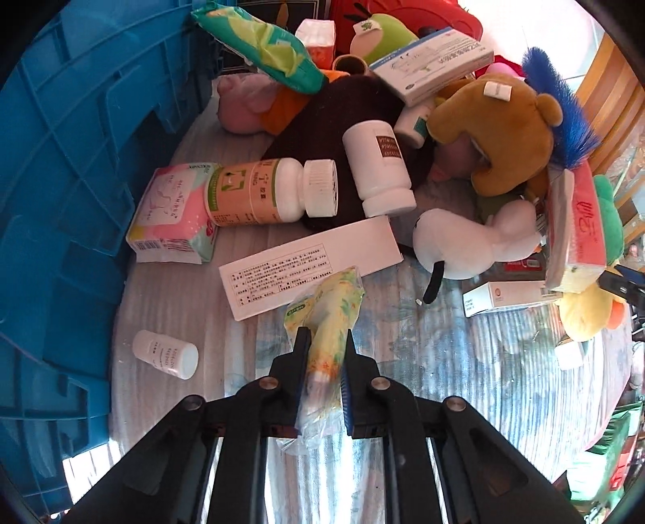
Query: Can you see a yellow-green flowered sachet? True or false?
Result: true
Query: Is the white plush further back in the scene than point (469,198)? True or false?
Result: false
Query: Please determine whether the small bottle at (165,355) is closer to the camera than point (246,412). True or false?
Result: false
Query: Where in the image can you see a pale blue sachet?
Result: I don't see a pale blue sachet.
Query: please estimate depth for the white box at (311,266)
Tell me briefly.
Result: I'd say 0.178 metres.
